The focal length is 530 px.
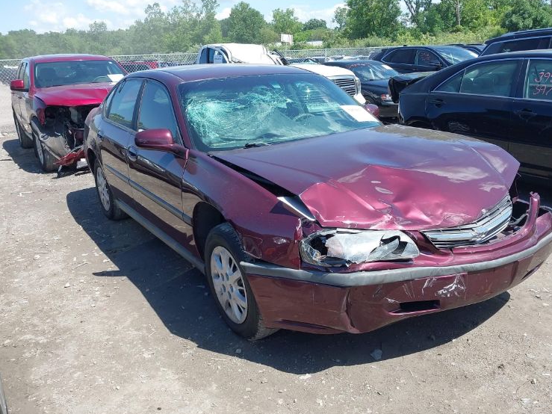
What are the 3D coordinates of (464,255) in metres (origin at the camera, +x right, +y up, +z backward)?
(1.04, -0.27, -2.92)

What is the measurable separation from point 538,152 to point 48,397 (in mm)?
5012

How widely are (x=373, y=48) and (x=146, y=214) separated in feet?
79.4

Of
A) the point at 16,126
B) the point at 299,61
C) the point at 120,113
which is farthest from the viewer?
the point at 299,61

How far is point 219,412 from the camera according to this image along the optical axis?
2.86 m

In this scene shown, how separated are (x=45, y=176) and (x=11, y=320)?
17.4 ft

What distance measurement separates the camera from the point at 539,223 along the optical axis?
11.3ft

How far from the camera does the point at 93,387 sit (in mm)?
3194

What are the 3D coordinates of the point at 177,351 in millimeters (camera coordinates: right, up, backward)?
(-640, -939, -3487)

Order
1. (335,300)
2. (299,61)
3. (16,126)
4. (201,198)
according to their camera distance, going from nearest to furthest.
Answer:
(335,300) → (201,198) → (16,126) → (299,61)

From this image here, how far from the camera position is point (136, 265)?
4.95 metres

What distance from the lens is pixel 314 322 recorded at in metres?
2.97

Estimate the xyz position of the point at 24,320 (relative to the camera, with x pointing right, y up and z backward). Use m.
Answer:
(-1.91, -0.86, -4.10)

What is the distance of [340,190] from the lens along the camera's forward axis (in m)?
3.04

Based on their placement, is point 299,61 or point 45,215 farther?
point 299,61

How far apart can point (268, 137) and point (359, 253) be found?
1523mm

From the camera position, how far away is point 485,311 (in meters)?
3.61

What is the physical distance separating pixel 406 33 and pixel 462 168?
5321cm

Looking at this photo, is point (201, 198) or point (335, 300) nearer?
point (335, 300)

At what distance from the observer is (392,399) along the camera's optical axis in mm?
2834

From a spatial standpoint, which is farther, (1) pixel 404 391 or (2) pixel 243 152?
(2) pixel 243 152

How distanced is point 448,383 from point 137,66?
19.6 metres

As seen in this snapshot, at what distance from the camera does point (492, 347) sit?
322 cm
